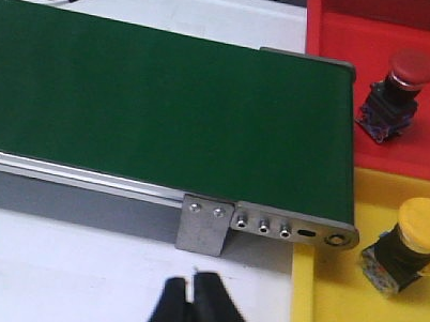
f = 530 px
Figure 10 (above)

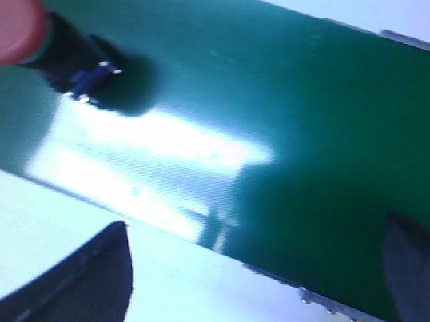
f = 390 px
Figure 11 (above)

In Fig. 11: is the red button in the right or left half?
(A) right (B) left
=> B
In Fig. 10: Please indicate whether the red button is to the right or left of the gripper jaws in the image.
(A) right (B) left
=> A
